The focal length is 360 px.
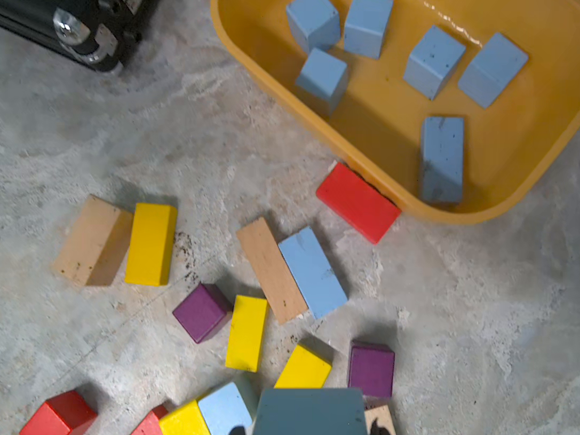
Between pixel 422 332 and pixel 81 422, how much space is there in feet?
0.85

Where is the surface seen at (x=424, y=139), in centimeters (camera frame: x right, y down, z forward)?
(10.2, -5.4, 27.2)

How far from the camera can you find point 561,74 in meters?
0.25

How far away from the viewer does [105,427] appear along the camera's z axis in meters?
0.28

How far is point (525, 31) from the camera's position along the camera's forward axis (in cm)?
26.2

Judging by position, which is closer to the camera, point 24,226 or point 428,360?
point 428,360

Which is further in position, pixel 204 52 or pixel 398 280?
pixel 204 52

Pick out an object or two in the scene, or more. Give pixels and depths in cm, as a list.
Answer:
- yellow tray (559, 147): 21.2 cm

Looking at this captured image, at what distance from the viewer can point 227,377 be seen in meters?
0.27

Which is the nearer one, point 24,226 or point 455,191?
point 455,191

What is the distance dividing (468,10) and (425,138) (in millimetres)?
102

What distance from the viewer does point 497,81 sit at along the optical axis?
10.14 inches

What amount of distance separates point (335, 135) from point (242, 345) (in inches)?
6.09

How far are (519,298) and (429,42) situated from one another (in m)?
0.19

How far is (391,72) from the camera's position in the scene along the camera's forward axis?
298 mm

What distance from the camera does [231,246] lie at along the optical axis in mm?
291

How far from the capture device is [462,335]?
26.1cm

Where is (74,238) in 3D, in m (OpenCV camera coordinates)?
(-0.160, 0.015, 0.274)
